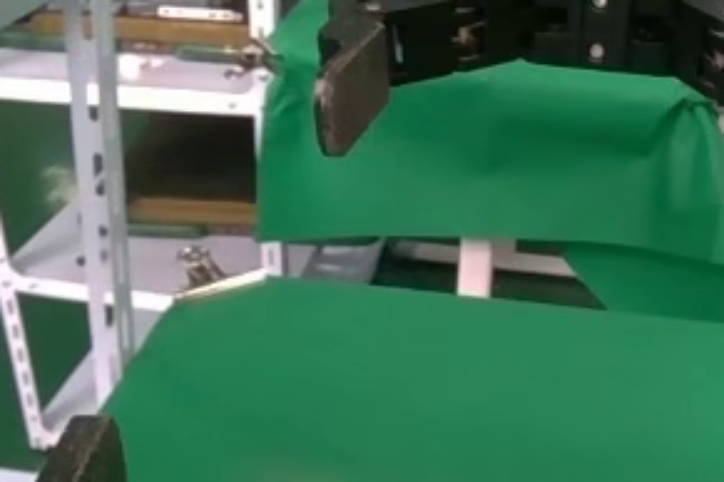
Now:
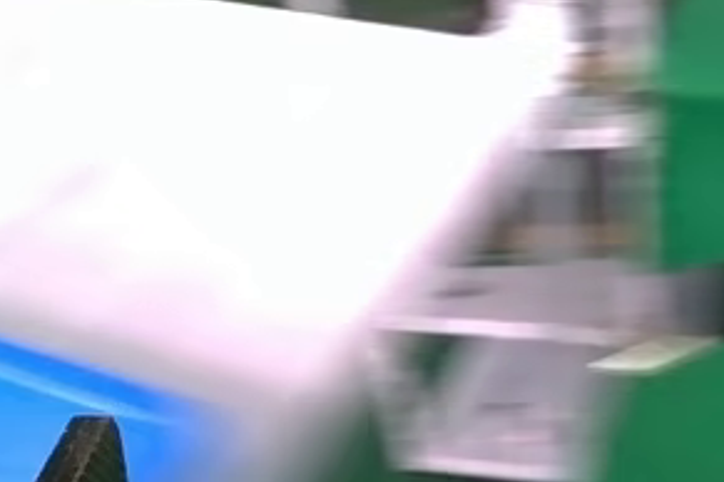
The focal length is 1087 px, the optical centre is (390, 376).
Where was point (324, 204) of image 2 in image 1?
out of view
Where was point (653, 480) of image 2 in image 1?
[187, 404]
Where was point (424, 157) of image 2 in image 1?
out of view
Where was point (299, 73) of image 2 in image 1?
out of view
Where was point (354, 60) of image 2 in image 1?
out of view
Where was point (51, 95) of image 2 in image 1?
out of view
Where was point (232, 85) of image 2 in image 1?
out of view
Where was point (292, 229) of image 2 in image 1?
out of view
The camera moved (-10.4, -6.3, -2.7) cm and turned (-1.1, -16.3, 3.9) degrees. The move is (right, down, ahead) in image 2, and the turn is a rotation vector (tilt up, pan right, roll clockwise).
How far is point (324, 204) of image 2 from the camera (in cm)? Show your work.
Same point in image 1: out of view, so can't triangulate
Estimated depth ~ 51.8 cm
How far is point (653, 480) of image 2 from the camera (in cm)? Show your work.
Same point in image 1: (187, 404)
Lens distortion: small
With the camera's turn undone = (187, 404) rotated by (1.1, 16.3, -3.9) degrees = (500, 386)
Parallax in x = 500 - 653 = -153 px
Pixels from centre = 500 - 390 = 110 px
Depth = (focal length * move right - pixels from centre * move ahead) / parallax = (1087 * (-10.4) - 110 * (-2.7)) / (-153) = (-11304.8 - (-297)) / (-153) = -11007.8 / (-153) = 71.9 cm
